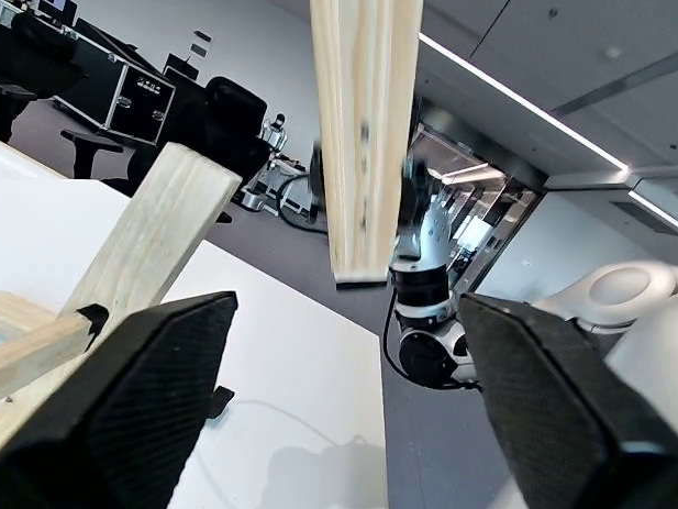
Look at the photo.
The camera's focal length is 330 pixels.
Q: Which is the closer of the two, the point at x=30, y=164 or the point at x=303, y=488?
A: the point at x=303, y=488
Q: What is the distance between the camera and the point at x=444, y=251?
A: 0.36 m
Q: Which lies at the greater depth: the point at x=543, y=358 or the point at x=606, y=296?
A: the point at x=606, y=296
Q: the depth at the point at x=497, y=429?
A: 0.07 m
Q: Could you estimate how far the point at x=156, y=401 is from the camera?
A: 0.06 m
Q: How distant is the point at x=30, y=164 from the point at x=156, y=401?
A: 0.81 m
